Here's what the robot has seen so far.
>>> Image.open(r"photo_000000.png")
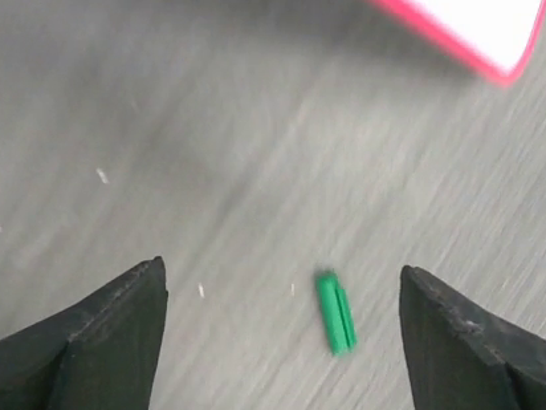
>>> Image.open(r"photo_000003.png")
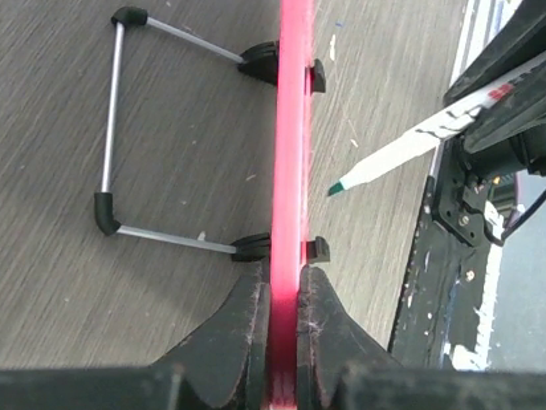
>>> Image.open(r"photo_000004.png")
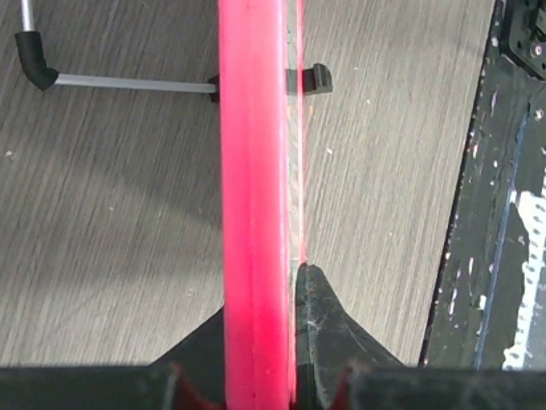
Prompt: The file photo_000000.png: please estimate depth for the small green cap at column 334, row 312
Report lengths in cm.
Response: about 29.0 cm

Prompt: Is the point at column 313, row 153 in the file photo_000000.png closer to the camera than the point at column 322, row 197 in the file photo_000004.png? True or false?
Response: true

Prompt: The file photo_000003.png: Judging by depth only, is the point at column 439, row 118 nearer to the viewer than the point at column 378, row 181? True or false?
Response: true

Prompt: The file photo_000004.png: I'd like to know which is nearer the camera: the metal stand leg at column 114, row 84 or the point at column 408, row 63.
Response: the metal stand leg at column 114, row 84

